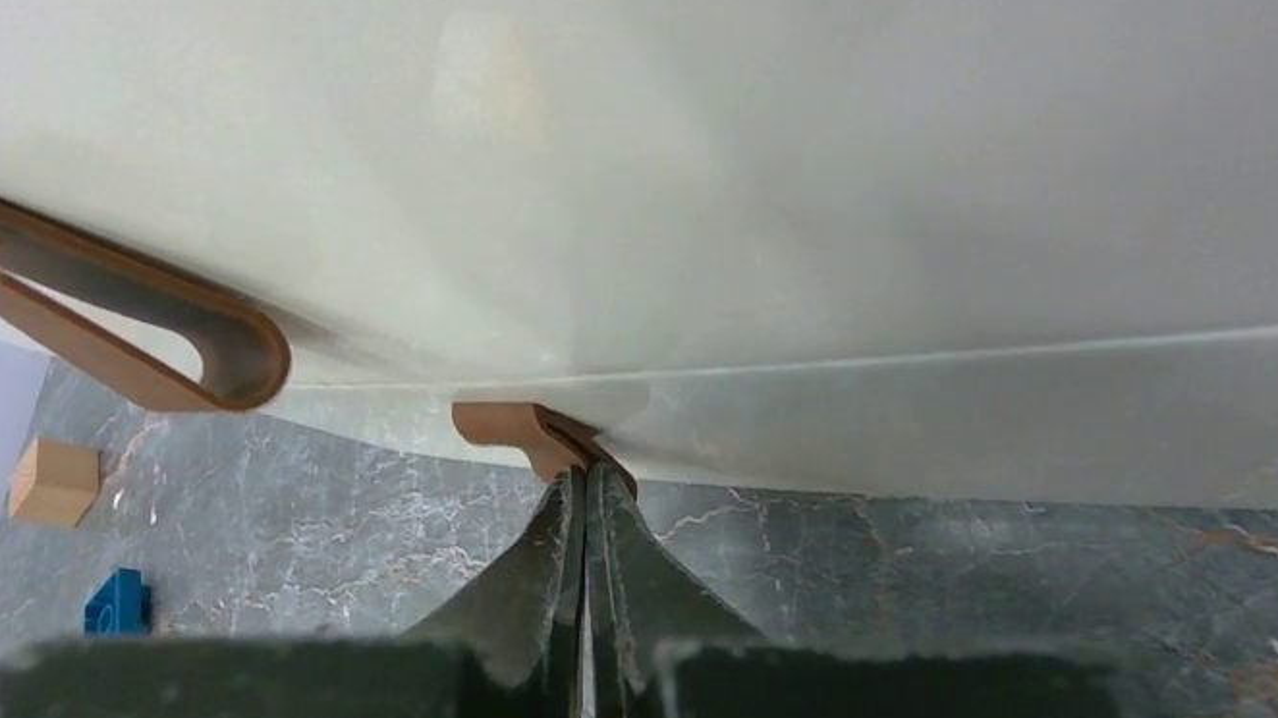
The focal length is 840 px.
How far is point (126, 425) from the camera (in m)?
0.412
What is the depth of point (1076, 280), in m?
0.071
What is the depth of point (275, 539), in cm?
29.0
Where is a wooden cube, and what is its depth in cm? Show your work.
Pixel: (56, 469)
Endpoints: (47, 522), (63, 443)
Span in pixels = sqrt((63 - 47)^2 + (522 - 443)^2) = 81 px
Real span: about 4.0 cm
Depth = focal length * real span / span in pixels = 840 * 4.0 / 81 = 41.5 cm
